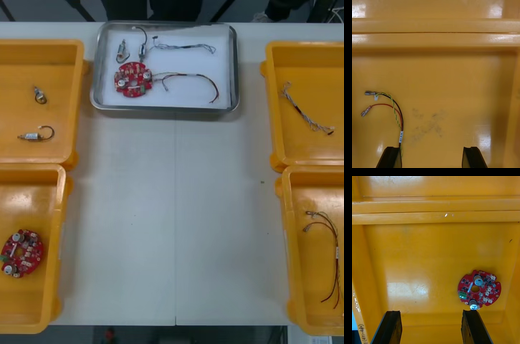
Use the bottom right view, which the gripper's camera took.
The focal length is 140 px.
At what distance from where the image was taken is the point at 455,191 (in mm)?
229

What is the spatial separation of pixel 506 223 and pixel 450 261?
128 millimetres

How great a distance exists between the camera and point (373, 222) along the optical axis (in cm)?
18.5

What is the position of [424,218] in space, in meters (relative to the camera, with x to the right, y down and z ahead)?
(-0.016, -0.057, 0.184)

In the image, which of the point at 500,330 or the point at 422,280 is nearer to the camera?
the point at 422,280

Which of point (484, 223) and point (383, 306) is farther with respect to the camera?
point (383, 306)

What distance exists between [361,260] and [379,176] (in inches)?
5.84

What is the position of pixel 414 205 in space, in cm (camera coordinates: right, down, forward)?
(-2.9, -7.3, 17.7)

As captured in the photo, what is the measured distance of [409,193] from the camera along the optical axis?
22.7 centimetres

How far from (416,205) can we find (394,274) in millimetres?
169

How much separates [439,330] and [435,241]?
0.224 metres

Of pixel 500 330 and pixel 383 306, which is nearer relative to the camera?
pixel 383 306

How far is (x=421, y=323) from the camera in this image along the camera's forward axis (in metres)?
0.357

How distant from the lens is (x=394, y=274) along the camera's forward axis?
0.295 metres

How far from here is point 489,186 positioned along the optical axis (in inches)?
8.96

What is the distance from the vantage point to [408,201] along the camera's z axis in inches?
6.94

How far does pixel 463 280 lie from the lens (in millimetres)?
303

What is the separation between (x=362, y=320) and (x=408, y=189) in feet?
0.834

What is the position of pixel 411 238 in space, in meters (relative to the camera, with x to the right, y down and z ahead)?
(-0.047, -0.041, 0.261)

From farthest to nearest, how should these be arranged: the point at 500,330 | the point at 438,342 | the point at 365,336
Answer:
the point at 500,330
the point at 438,342
the point at 365,336

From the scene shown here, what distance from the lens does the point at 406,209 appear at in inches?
7.05

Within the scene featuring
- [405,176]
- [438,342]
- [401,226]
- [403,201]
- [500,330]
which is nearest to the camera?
[403,201]

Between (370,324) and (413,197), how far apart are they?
26.2 centimetres
